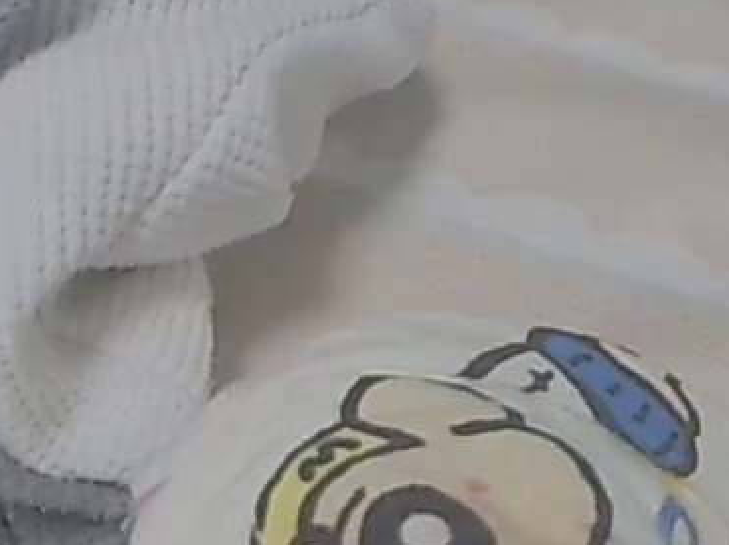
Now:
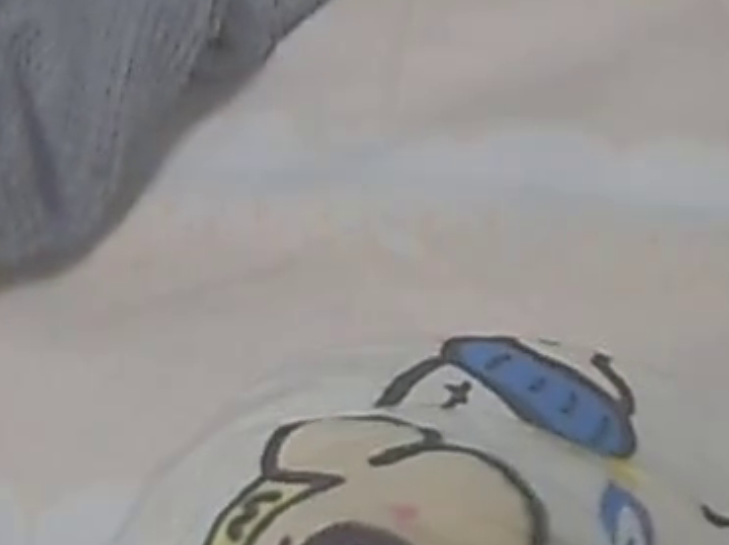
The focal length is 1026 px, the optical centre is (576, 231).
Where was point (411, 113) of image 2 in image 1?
out of view
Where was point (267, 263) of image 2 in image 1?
out of view
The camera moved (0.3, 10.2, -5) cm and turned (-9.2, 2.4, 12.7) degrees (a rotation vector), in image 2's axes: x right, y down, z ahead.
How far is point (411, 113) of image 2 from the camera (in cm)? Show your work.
In image 1: out of view, so can't triangulate
Estimated depth ~ 18.9 cm
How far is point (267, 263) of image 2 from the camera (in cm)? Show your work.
In image 1: out of view, so can't triangulate
Estimated depth ~ 16.9 cm
